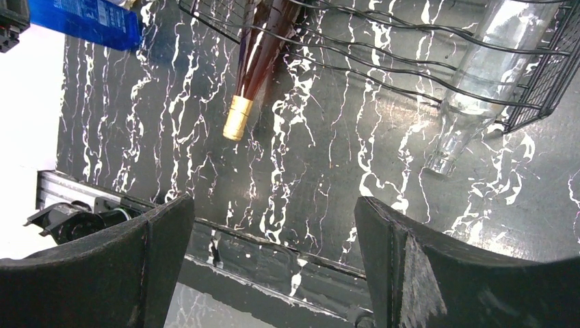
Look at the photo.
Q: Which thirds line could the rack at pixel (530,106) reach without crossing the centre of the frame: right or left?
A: Right.
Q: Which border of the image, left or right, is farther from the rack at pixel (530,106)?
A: Left.
